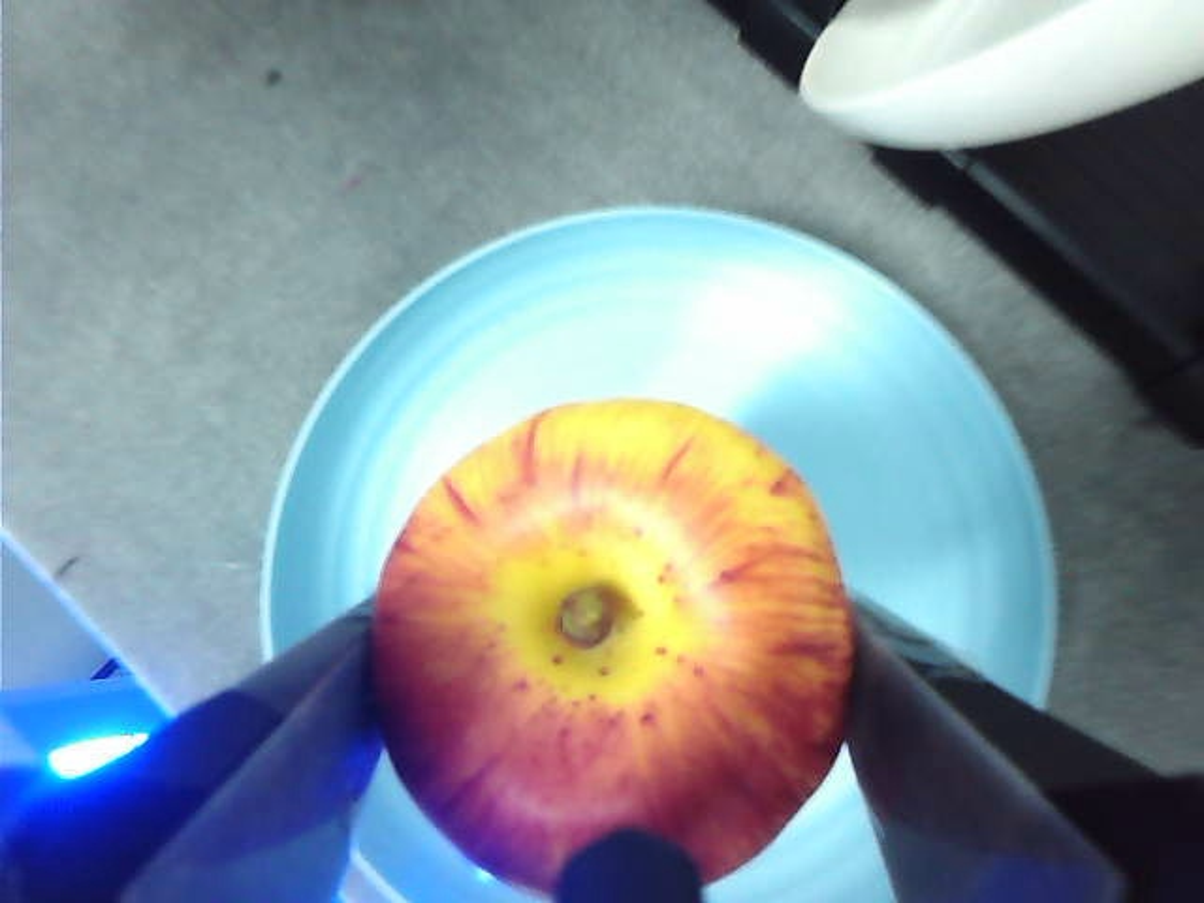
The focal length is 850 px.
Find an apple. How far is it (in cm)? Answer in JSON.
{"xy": [612, 642], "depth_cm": 10.9}
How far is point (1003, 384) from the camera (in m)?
0.247
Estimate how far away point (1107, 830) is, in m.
0.082
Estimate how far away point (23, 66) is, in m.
0.267
